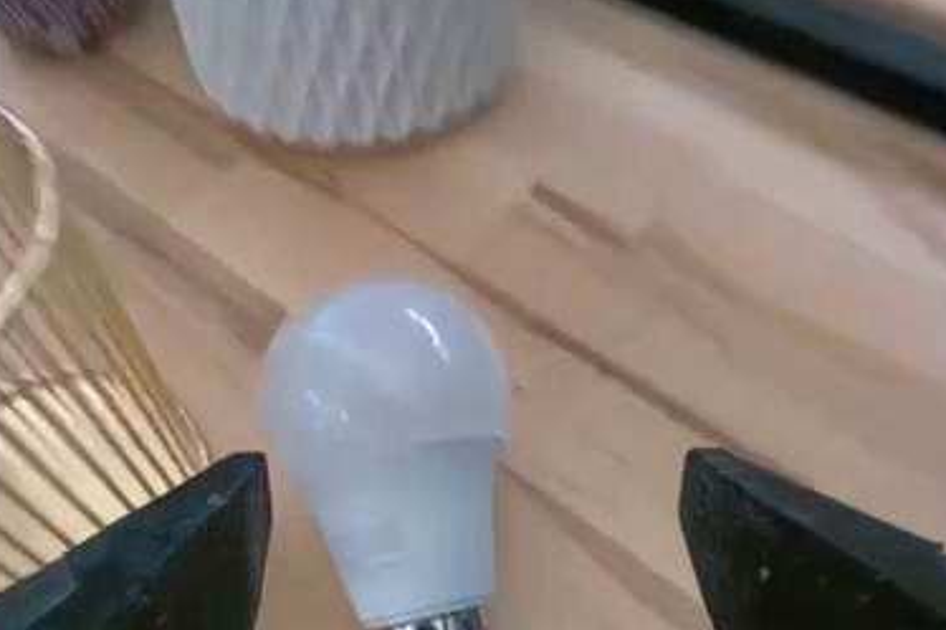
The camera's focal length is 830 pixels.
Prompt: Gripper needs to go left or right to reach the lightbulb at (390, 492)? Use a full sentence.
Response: Relative to the gripper, the lightbulb at (390, 492) is on the left.

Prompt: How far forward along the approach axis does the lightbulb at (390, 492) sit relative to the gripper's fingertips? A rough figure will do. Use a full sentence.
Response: Ignoring sideways offset, the lightbulb at (390, 492) is ahead of the fingertips along the gripper's axis by 2 inches.

